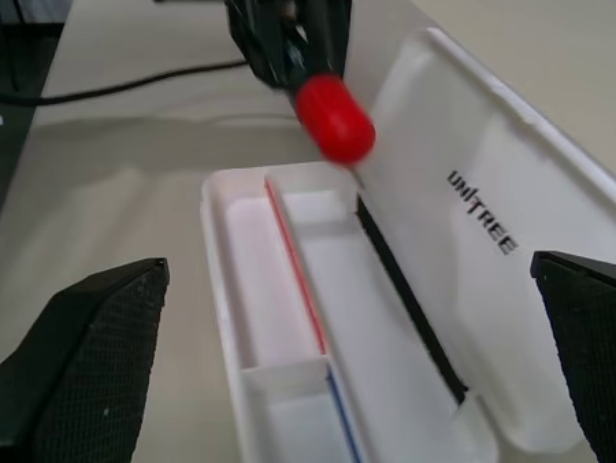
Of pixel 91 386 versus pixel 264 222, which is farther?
pixel 264 222

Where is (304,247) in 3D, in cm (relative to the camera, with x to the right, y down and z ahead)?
(-0.2, 0.9, 29.5)

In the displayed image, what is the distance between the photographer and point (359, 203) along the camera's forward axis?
1.014 ft

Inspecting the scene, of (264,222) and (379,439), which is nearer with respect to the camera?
(379,439)

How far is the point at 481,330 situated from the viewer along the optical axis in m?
0.224

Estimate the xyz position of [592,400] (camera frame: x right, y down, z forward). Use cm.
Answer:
(4.3, 2.6, 8.1)

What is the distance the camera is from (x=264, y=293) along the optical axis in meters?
0.271

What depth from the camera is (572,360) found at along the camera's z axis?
0.088 m

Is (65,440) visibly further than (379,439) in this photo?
No

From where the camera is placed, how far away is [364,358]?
0.785 ft

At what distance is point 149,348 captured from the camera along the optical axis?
0.091 m

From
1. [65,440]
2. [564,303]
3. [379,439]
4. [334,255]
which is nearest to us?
[65,440]

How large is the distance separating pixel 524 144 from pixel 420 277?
0.080 meters

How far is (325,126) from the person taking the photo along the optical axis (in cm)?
19.4

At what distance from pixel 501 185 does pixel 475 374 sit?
79 mm

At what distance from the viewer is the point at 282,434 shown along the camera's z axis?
211 millimetres

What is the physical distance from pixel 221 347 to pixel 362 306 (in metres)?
0.070

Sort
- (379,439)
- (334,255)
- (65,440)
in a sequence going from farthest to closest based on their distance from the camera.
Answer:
1. (334,255)
2. (379,439)
3. (65,440)

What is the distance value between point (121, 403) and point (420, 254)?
0.665ft

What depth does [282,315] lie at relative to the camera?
0.260 m

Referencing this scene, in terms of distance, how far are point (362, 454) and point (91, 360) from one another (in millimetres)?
159

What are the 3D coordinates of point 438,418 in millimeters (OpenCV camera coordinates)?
(52, 74, 213)

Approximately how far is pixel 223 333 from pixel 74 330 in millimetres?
180
